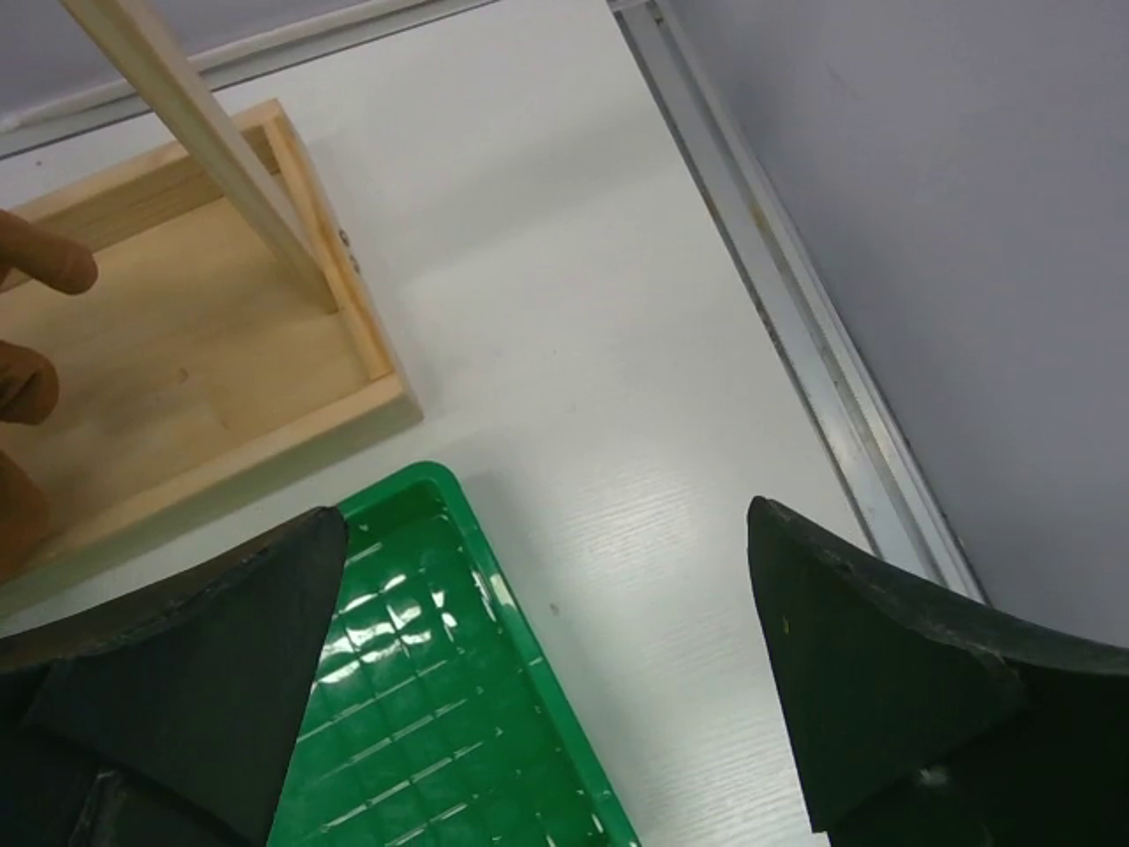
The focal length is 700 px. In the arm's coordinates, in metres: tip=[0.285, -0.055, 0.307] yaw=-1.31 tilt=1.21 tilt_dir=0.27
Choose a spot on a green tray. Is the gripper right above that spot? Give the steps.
Green tray: at (441, 736)
Where the gripper would land: (583, 618)
Offset right in the image ≈ -0.083 m
Offset up in the image ≈ -0.066 m
Image right, in the arm's axes = (cos(yaw), sin(yaw)) = (cos(-1.31), sin(-1.31)) = (0.258, -0.966)
Image up, in the arm's axes = (-sin(yaw), cos(yaw)) = (0.966, 0.258)
Move = offset right × image right + offset up × image up = -0.083 × (0.258, -0.966) + (-0.066) × (0.966, 0.258) = (-0.085, 0.063) m
Goal = tip + move = (0.285, -0.055) + (-0.085, 0.063) = (0.200, 0.008) m
Distance to move = √((-0.085)² + 0.063²) = 0.106 m
Lined up (within 0.02 m)? 0.106 ≥ 0.02, so no
